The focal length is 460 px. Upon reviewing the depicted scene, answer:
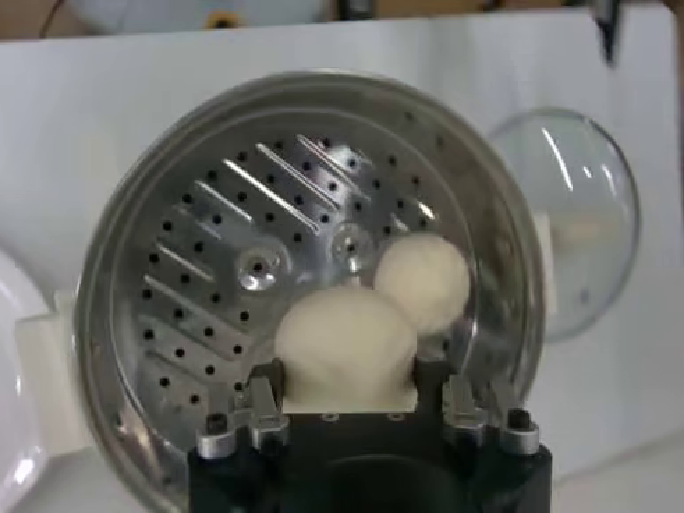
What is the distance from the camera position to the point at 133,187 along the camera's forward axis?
241 millimetres

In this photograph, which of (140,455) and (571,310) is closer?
(140,455)

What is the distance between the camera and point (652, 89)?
62.9 cm

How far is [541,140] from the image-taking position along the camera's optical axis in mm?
576

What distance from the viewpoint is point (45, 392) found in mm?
244

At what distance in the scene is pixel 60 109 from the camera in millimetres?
410

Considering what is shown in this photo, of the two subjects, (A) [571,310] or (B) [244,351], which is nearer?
(B) [244,351]

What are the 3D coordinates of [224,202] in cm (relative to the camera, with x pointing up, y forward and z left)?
(3.7, 31.7, 8.1)

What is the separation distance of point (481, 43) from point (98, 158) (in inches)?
17.33

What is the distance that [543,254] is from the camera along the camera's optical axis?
34.7 centimetres

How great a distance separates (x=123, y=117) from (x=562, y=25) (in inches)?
20.82

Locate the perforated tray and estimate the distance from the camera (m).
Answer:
[230,239], 0.320 m

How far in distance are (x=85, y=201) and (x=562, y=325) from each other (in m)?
0.561

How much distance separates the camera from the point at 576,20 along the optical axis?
1.927ft

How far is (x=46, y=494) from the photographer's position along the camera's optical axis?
421 millimetres

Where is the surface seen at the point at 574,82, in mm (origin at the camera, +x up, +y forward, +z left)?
(220, 589, -295)

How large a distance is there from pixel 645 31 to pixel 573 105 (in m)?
0.158

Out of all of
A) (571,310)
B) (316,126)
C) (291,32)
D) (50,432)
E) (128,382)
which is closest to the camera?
(50,432)
